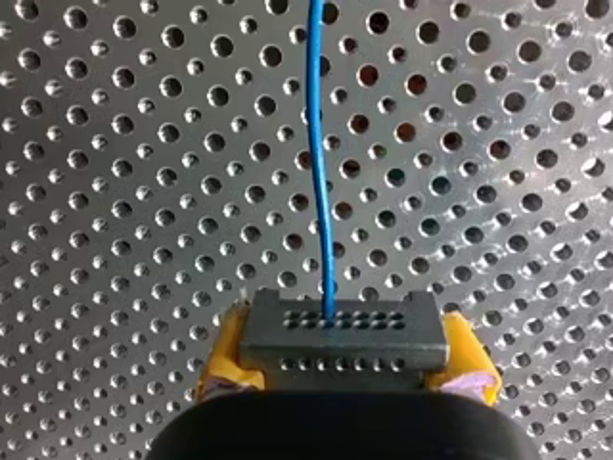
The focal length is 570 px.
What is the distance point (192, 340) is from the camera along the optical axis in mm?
297

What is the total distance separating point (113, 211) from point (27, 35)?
0.264ft

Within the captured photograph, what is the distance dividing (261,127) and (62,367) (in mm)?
173

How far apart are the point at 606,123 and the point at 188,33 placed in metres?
0.18

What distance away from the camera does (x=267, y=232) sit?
26.9 centimetres

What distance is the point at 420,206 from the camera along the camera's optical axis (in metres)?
0.26

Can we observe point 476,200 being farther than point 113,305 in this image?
No

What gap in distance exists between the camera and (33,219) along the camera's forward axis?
11.04 inches

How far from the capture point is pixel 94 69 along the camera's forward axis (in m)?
0.25

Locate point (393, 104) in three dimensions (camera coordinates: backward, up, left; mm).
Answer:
(-242, 53, -37)

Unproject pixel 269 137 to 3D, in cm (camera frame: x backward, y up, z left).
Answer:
(-25.1, 4.0, 1.6)

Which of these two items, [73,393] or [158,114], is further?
[73,393]

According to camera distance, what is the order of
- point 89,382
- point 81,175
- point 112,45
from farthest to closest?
point 89,382, point 81,175, point 112,45

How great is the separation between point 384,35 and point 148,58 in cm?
9.8

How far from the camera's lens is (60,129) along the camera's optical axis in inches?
10.29

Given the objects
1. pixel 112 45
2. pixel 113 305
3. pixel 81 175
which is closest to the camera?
pixel 112 45

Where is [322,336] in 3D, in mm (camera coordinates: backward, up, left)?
(-113, -21, -3)

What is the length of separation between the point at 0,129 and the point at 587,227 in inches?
10.32

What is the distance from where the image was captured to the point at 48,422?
33.5 cm

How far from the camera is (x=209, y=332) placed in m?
0.29

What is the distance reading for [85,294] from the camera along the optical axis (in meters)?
0.29

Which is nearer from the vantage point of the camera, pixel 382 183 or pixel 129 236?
pixel 382 183

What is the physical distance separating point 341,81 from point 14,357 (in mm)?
228
